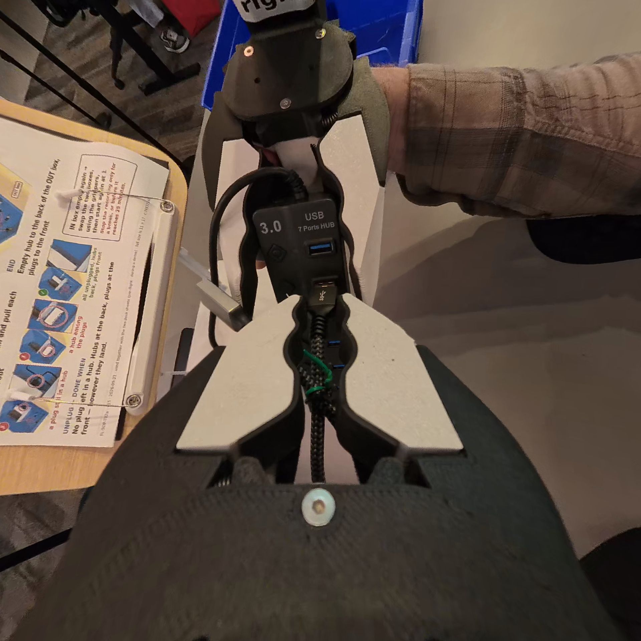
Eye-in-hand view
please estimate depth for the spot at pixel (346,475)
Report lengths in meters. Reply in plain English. Measured from the camera, the spot at pixel (346,475) is 0.329 meters away.
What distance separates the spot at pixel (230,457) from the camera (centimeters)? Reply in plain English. From where the picture was taken, the spot at pixel (230,457) is about 6.2 centimeters away.
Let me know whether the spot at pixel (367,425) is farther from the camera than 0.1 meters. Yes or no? no
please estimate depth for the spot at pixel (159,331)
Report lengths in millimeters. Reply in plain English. The distance from the camera to the spot at pixel (159,331) is 268 millimeters.
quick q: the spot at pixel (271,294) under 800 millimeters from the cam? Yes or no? yes
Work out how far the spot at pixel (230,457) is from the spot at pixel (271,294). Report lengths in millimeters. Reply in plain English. The spot at pixel (230,457) and the spot at pixel (271,294) sit about 369 millimeters from each other.
